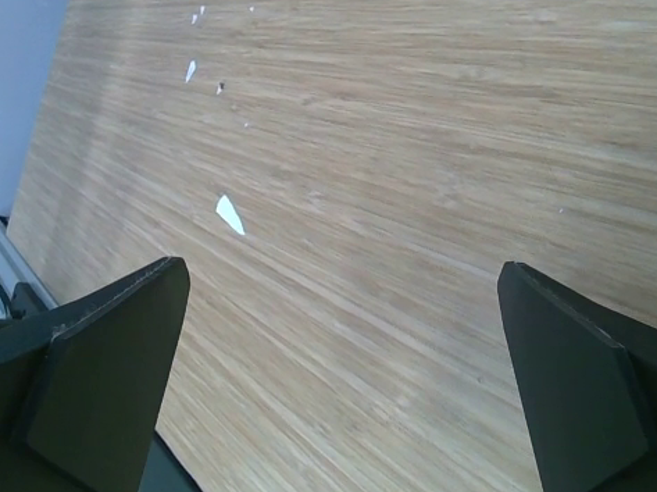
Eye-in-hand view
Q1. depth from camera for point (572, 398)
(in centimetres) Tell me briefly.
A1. The camera sees point (572, 398) at a depth of 10.3 cm.

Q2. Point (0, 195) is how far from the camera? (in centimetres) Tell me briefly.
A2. The distance between the lens and point (0, 195) is 71.0 cm.

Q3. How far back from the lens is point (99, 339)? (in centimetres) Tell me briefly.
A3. From the viewpoint of this photo, point (99, 339) is 10.2 cm away.

